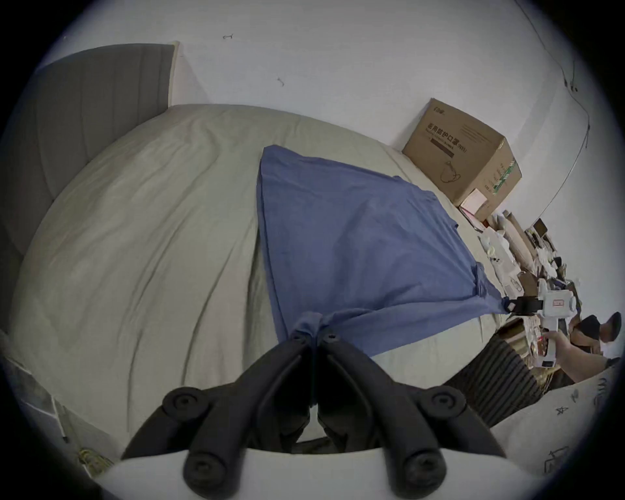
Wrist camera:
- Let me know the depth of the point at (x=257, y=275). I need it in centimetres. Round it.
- 20 centimetres.
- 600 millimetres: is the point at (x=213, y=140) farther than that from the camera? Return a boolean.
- False
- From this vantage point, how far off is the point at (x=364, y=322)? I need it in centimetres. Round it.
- 19 centimetres.
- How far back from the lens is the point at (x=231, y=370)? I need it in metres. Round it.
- 0.14 metres.
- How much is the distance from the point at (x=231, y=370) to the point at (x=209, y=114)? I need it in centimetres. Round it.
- 83 centimetres.
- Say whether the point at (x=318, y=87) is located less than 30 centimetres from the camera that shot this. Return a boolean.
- False
